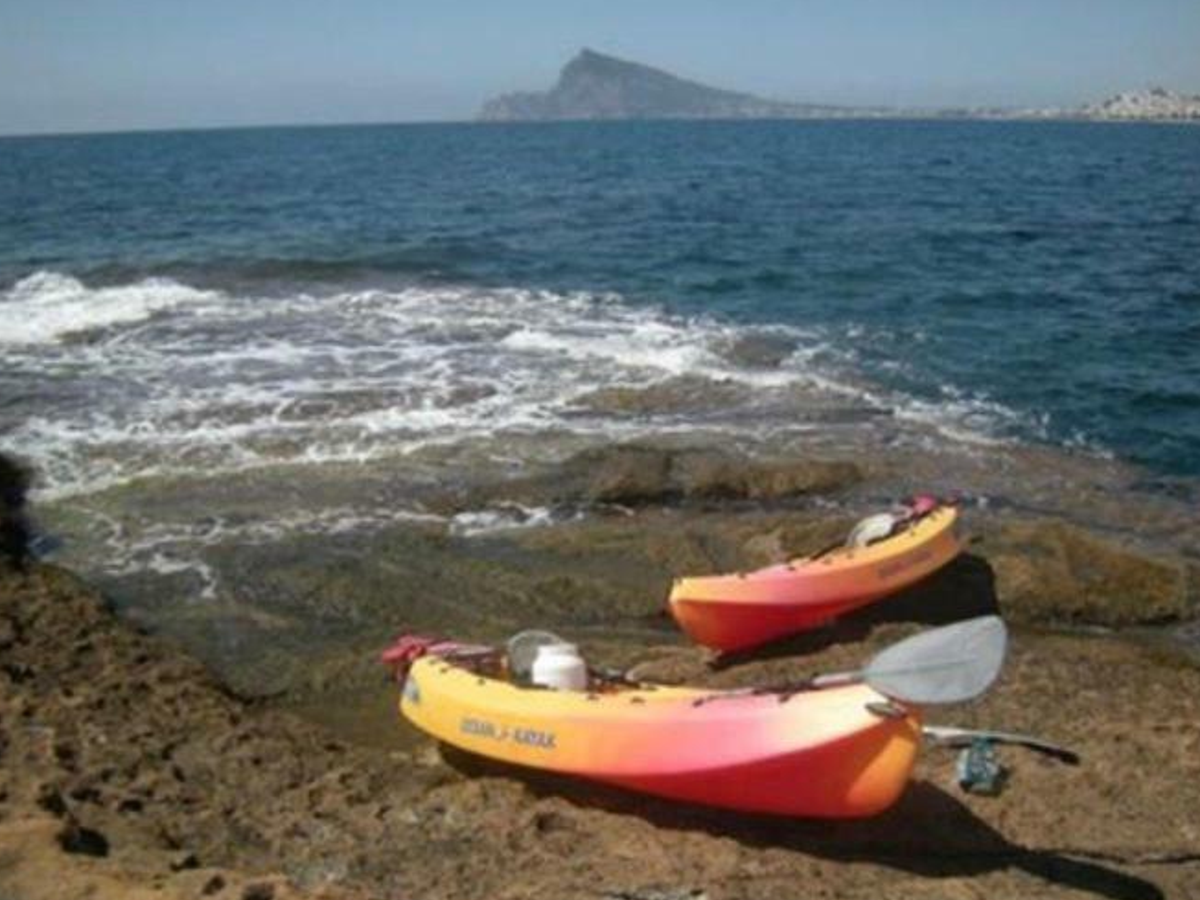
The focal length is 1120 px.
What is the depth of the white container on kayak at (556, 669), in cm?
674.6
